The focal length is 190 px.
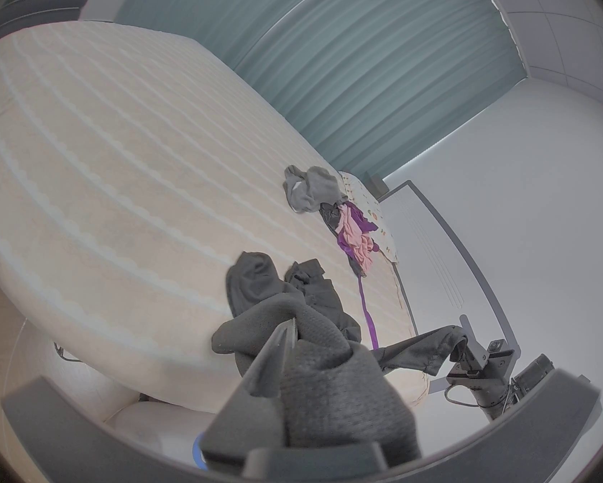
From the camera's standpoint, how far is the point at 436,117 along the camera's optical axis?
1.28 meters

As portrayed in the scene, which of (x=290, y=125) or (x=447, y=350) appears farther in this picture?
(x=290, y=125)

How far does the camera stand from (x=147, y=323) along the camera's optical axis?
162mm

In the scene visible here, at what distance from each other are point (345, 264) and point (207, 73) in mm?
1020

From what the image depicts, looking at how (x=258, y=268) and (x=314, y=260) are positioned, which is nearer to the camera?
(x=258, y=268)

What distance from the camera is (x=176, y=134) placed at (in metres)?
0.32

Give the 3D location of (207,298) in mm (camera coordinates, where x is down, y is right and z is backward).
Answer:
(79, -129, -234)

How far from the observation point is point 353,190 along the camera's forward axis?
122.1cm

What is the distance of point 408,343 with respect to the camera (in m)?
0.21

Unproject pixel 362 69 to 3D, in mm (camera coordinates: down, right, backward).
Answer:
(-1365, 493, -1091)

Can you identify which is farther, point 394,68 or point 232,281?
point 394,68

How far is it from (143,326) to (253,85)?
5.773 ft

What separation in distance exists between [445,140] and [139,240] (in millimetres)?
2201

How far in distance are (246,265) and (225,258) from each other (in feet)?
0.12

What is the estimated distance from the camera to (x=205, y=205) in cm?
30.4

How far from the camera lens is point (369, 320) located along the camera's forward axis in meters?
0.54

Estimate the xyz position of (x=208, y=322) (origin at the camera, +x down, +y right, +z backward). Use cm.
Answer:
(10.7, -12.1, -22.0)

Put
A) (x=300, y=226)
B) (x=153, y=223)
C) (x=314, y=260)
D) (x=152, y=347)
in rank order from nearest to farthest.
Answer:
(x=152, y=347) → (x=153, y=223) → (x=314, y=260) → (x=300, y=226)

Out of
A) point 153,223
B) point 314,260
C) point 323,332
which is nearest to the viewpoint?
point 323,332

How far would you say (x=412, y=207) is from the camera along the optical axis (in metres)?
1.28

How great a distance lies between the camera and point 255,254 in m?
0.32

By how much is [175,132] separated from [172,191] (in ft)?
0.58

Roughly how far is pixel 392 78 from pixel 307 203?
1.54 metres
